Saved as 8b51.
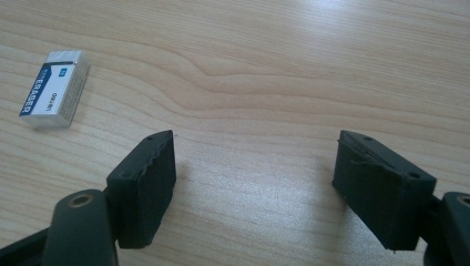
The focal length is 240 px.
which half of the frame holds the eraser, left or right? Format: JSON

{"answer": "left"}

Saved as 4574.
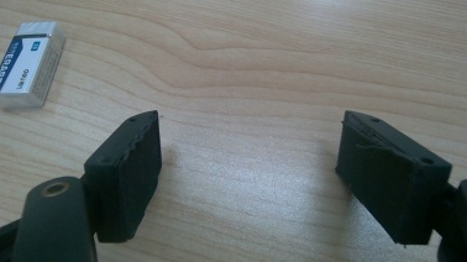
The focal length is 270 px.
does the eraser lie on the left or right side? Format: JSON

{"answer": "left"}

